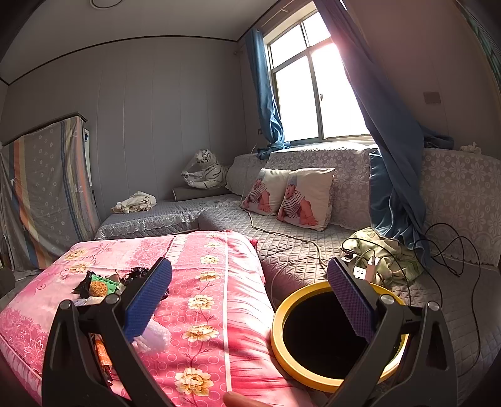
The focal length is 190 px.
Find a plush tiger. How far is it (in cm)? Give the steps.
Position in the image: (213, 174)
Endpoints: (196, 187), (217, 160)
Size in pixels = sqrt((217 - 196)^2 + (187 - 160)^2) = 34 px
True size ≈ 44.3 cm
Distance from the camera = focal length * true size / size in pixels = 190 * 44.3 / 34 = 247.6 cm
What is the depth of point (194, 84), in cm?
232.1
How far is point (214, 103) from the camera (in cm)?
251.1
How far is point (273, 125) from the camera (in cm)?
195.9
